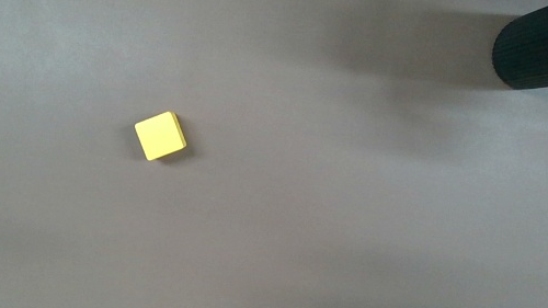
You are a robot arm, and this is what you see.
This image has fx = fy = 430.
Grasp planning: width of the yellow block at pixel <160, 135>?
Somewhere near 5.5 centimeters.
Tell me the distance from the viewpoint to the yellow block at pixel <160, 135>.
It's about 53.2 centimeters away.
